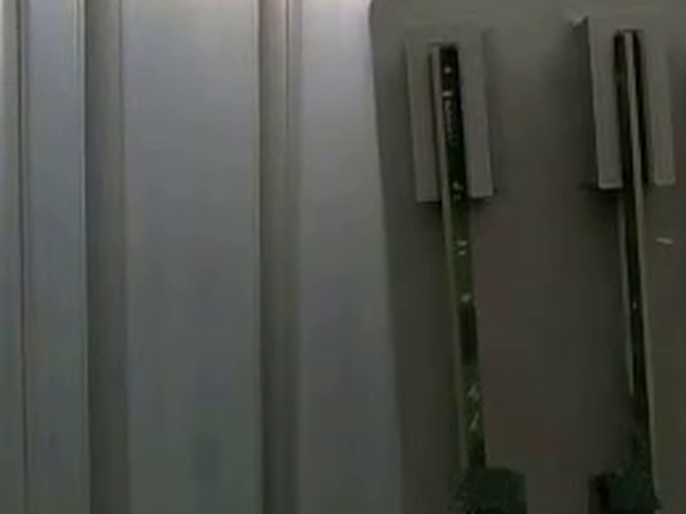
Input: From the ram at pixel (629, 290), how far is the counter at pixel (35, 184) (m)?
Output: roughly 0.135 meters
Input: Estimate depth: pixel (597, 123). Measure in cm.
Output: roughly 20.2 centimeters
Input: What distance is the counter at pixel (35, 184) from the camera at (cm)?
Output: roughly 24.6 centimeters
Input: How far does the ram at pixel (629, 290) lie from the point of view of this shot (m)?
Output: roughly 0.214 meters
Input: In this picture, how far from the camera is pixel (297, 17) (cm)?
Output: roughly 23.5 centimeters
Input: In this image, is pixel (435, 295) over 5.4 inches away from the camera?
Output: yes
